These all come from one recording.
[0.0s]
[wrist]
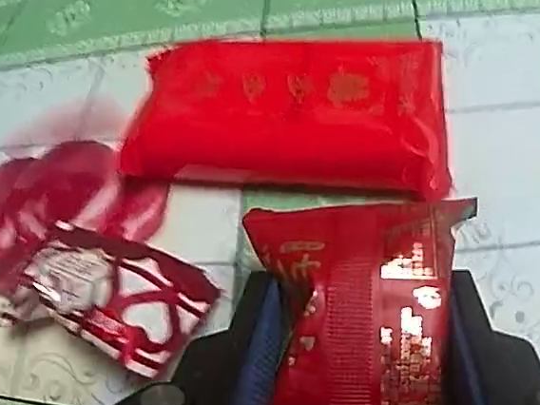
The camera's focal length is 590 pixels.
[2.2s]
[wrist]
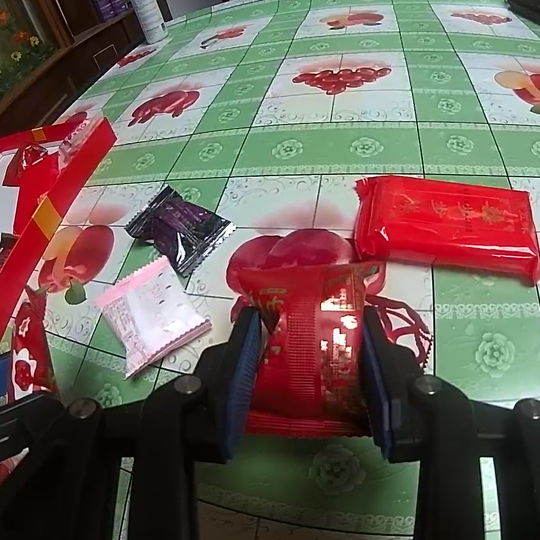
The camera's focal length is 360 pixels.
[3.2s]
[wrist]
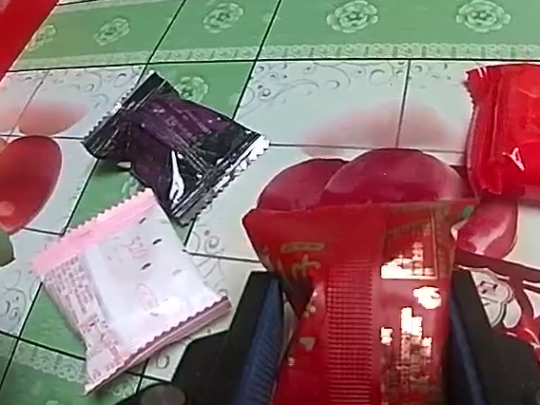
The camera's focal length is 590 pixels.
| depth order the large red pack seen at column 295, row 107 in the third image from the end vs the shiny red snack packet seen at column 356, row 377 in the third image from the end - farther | The large red pack. |
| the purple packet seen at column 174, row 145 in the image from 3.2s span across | 3.9 cm. |
